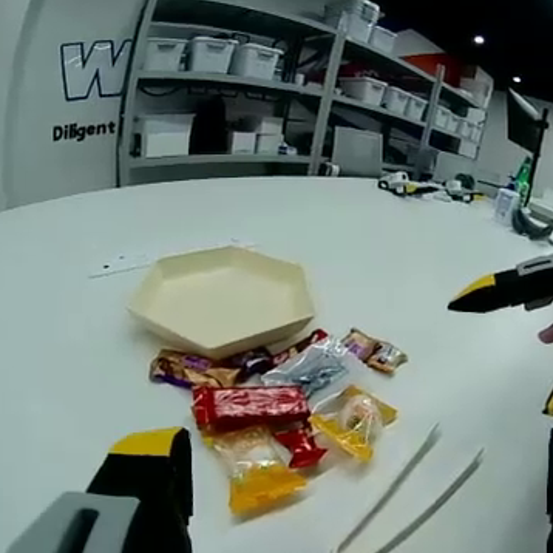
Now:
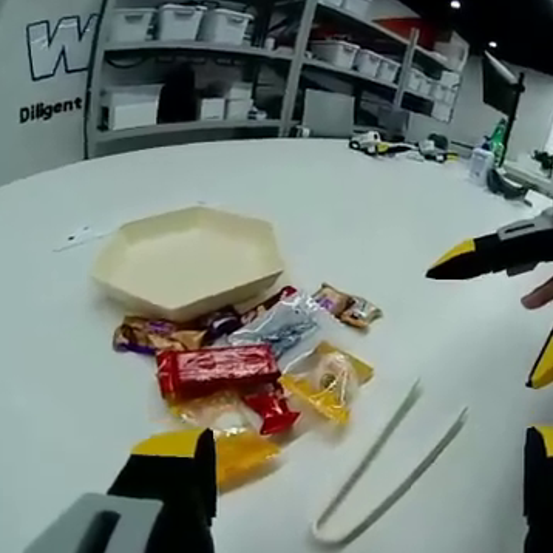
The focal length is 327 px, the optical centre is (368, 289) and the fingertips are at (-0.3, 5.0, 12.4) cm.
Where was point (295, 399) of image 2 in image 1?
[323, 437]
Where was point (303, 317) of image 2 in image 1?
[332, 361]
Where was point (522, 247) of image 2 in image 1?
[540, 282]
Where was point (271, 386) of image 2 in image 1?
[300, 424]
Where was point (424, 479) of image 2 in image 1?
[441, 512]
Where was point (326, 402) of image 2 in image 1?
[352, 441]
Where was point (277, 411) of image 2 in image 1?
[305, 447]
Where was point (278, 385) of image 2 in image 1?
[308, 423]
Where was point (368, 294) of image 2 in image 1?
[394, 339]
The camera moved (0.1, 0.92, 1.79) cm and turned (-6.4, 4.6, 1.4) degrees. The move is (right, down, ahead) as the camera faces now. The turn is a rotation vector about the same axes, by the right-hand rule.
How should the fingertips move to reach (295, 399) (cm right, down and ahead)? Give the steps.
Same point in image 1: (323, 437)
Lens distortion: too large to triangulate
Depth by eye ≈ 20.5 cm
Right of the camera ≈ -4.8 cm
Down from the camera ≈ 7.3 cm
Offset = (right, down, depth) - fingertips = (-4.8, 7.3, 20.5) - (-0.3, 5.0, 12.4) = (-4.5, 2.3, 8.1) cm
Would the fingertips close on that exact spot? no
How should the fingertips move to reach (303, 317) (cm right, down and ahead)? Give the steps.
Same point in image 1: (332, 361)
Lens distortion: small
Corrected for the turn = (332, 361) rotated by (6.4, -4.6, -1.4) degrees = (307, 325)
Shift in y = 325 - 317 = 8 px, too small to triangulate
Depth by eye ≈ 26.6 cm
Right of the camera = (x - centre x) × depth / focal length = (303 - 368) × 26.6 / 327 = -5.3 cm
Down from the camera = (y - centre y) × depth / focal length = (317 - 289) × 26.6 / 327 = 2.3 cm
Offset = (right, down, depth) - fingertips = (-5.3, 2.3, 26.6) - (-0.3, 5.0, 12.4) = (-5.0, -2.7, 14.2) cm
Would the fingertips close on that exact spot? no
